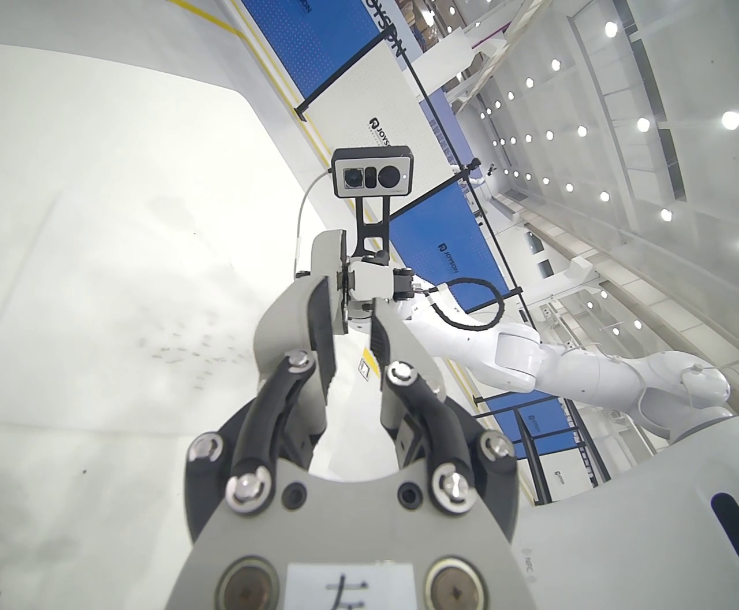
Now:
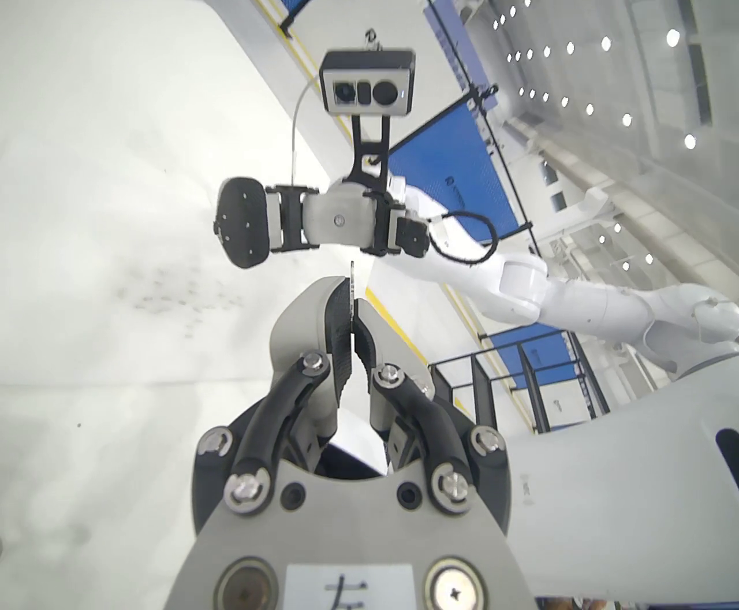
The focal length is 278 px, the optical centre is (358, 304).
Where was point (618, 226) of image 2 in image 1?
[604, 292]
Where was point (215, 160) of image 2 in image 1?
[237, 225]
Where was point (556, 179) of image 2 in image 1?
[542, 248]
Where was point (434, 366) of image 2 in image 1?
hidden
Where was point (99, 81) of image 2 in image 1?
[146, 154]
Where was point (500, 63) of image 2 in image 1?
[487, 147]
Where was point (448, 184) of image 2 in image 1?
[441, 250]
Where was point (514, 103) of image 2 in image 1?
[500, 181]
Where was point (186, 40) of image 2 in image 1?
[221, 124]
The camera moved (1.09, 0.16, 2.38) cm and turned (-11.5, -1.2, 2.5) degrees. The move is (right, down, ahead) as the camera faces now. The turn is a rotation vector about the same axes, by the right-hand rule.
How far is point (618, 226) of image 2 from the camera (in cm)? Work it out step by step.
In image 1: (604, 292)
Lens distortion: too large to triangulate
Estimated depth ≈ 502.8 cm
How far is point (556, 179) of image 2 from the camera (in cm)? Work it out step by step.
In image 1: (542, 248)
Lens distortion: too large to triangulate
Estimated depth ≈ 570.9 cm
